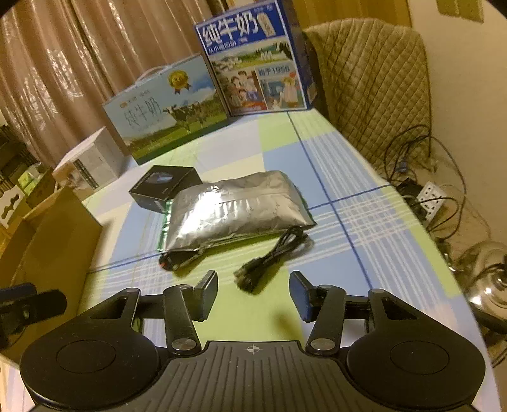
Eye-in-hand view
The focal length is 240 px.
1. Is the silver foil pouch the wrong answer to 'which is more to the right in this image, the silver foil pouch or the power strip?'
yes
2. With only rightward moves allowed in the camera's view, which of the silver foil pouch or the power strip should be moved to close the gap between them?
the silver foil pouch
